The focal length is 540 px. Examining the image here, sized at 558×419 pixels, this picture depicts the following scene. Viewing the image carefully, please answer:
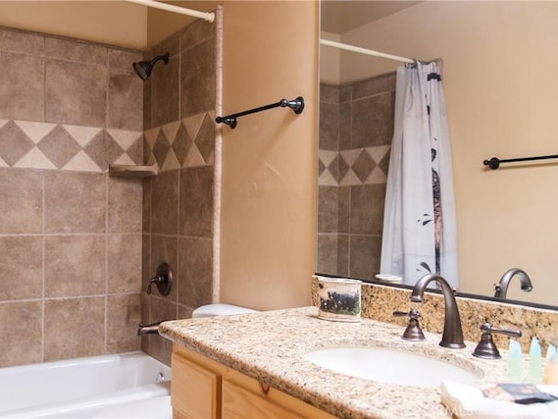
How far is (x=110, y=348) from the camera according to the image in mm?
2894

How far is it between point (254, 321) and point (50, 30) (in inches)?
83.3

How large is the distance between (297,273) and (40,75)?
1.79 meters

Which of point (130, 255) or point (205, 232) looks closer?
point (205, 232)

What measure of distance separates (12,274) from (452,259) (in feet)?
7.19

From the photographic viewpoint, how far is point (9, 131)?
2.62 meters

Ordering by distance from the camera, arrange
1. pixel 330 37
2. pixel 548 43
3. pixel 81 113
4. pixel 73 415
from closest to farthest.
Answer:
pixel 548 43, pixel 330 37, pixel 73 415, pixel 81 113

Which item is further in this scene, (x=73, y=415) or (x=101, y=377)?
(x=101, y=377)

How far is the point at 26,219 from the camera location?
8.76 ft

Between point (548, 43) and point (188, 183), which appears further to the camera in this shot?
point (188, 183)

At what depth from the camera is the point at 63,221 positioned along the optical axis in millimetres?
2760

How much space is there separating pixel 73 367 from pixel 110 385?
8.3 inches

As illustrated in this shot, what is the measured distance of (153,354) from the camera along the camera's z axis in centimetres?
284

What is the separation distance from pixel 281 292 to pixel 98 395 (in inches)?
33.6

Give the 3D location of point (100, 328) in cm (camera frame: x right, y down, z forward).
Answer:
(-96, 64, 286)

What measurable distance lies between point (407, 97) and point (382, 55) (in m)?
0.16

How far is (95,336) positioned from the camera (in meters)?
2.85

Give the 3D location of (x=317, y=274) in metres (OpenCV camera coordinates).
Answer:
(0.12, 0.21, 1.72)

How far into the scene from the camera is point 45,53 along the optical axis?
8.93ft

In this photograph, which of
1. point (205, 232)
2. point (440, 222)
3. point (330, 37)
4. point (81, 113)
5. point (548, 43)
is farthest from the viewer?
point (81, 113)

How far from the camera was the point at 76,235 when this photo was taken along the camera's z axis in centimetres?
279

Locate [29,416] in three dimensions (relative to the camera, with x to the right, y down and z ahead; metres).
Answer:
(-0.89, 0.74, 1.90)

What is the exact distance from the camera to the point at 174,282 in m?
2.62
